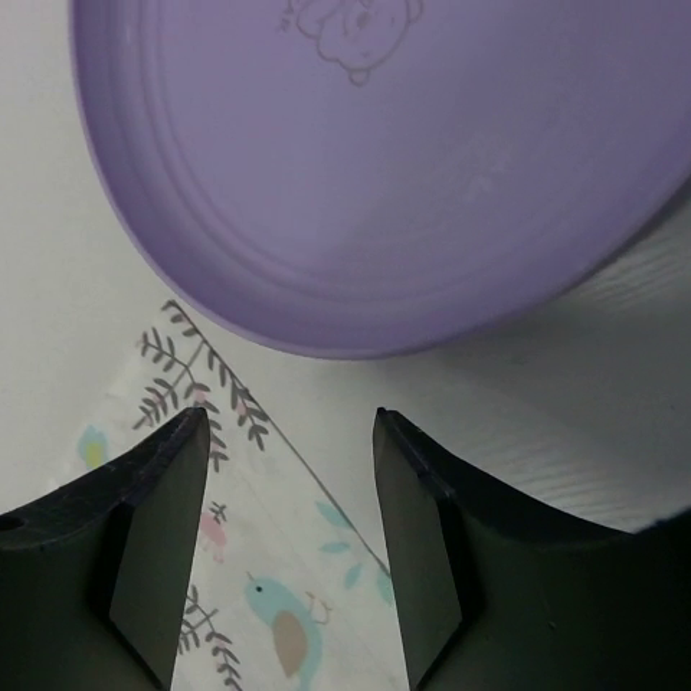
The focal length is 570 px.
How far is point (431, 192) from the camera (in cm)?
16.3
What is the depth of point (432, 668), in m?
0.089
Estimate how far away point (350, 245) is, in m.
0.180
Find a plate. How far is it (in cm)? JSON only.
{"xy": [359, 179], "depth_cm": 17.4}
